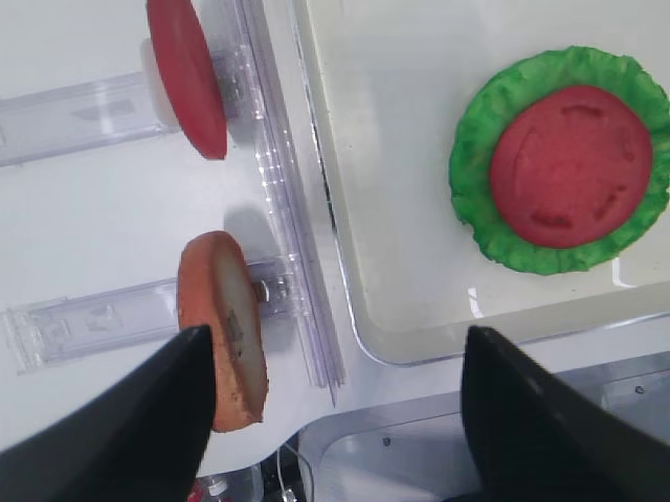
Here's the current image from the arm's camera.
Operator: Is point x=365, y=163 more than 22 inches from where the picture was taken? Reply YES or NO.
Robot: NO
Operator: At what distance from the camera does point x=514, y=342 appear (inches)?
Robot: 11.7 inches.
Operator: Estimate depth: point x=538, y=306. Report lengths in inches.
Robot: It's roughly 12.3 inches from the lens.
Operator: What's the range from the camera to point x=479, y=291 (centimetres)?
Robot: About 30.8 centimetres.
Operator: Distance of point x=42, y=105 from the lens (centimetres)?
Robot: Estimated at 27.9 centimetres.
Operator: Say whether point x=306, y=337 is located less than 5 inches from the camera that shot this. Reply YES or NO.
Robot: NO
